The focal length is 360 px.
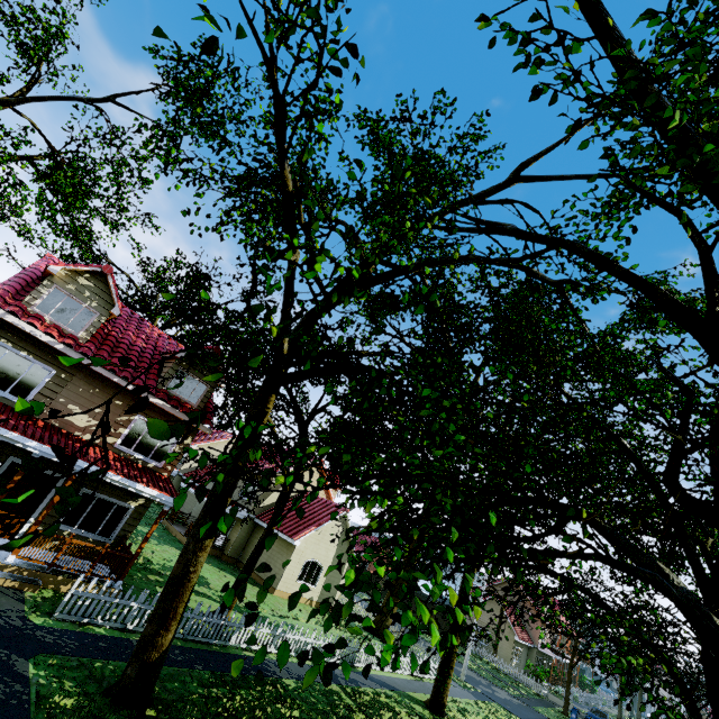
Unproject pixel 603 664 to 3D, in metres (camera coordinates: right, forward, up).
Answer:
(5.85, 8.60, -7.30)

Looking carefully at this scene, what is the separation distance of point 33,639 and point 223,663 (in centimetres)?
557

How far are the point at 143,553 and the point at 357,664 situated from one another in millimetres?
12024

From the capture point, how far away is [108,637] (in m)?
9.97

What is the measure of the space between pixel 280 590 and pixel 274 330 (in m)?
24.8

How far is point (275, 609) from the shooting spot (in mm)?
20062

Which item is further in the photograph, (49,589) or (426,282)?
(426,282)

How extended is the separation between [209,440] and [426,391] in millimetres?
39932

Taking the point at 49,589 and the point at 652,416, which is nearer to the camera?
the point at 49,589

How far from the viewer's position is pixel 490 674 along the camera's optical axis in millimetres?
32750

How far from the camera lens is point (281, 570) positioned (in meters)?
23.4

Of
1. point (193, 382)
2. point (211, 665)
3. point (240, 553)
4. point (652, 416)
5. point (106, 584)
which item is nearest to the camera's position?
point (106, 584)

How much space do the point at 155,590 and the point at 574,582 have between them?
1600 centimetres

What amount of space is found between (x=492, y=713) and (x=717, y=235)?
2767 cm

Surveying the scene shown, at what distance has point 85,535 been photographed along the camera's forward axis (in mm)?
12938

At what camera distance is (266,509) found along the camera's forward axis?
2798 centimetres

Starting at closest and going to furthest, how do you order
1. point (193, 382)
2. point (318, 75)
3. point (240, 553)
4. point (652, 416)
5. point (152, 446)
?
point (318, 75) → point (652, 416) → point (152, 446) → point (193, 382) → point (240, 553)

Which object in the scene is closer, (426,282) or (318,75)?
(318,75)

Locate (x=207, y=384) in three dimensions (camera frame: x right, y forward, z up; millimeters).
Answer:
(-6815, 16094, -1132)

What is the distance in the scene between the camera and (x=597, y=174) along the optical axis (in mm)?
4781

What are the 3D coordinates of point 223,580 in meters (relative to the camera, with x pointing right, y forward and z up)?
(-7.81, 20.58, -12.64)

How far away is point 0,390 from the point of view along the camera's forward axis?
11484 mm

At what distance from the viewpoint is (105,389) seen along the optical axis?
44.0 feet
